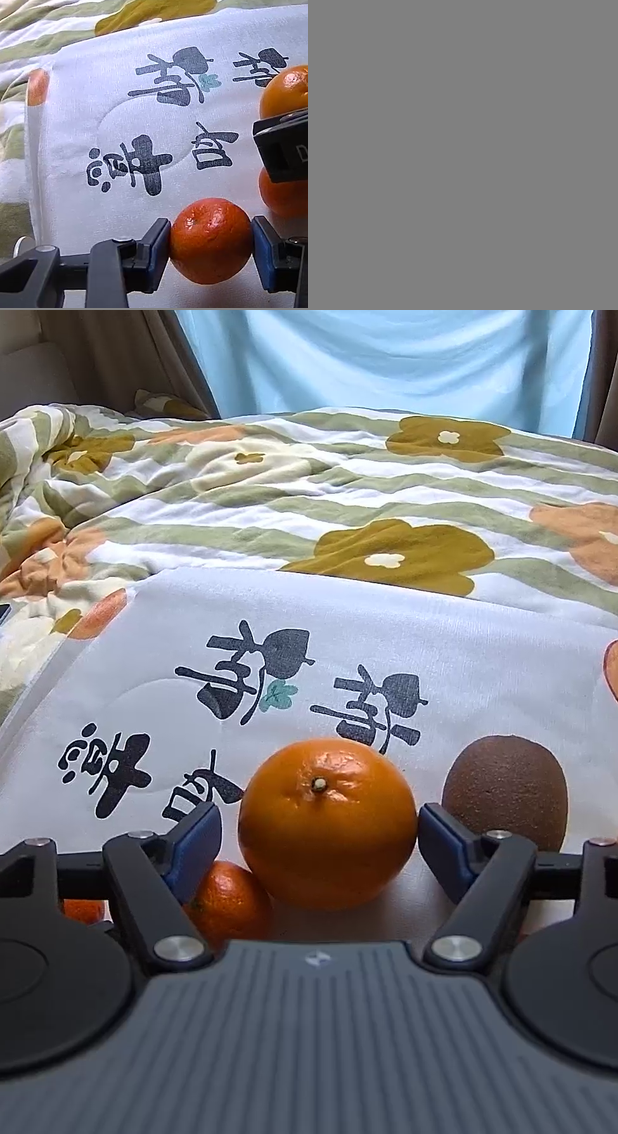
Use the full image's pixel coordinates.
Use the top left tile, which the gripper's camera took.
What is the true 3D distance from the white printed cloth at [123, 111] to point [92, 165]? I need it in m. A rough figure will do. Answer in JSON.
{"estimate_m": 0.05}

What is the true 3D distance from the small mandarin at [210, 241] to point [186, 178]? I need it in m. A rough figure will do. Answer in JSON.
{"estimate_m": 0.08}

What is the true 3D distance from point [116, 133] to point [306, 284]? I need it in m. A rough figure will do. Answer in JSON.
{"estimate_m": 0.18}

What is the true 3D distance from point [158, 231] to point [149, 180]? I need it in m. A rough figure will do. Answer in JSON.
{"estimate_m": 0.08}

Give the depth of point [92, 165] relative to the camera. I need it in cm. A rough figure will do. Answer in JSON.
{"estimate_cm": 22}

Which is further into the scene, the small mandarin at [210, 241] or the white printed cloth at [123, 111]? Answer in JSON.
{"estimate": "white printed cloth"}

